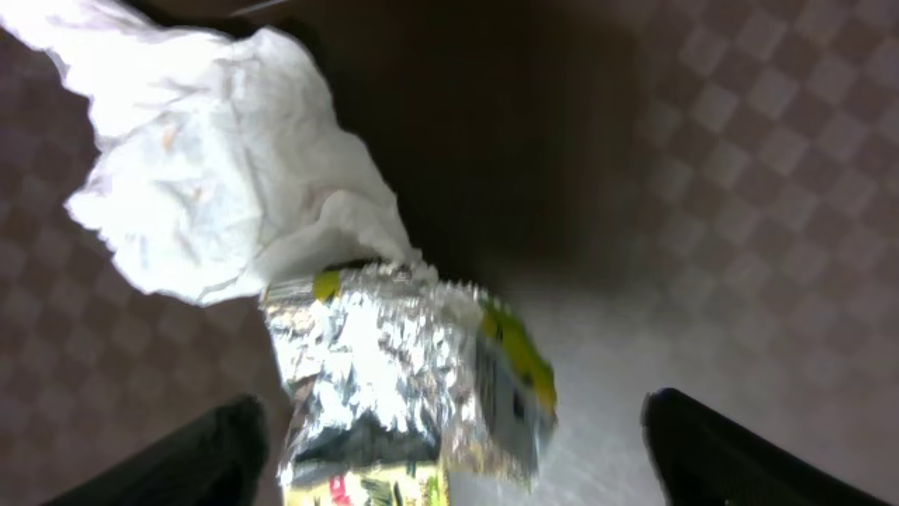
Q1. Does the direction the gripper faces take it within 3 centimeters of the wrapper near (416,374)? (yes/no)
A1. yes

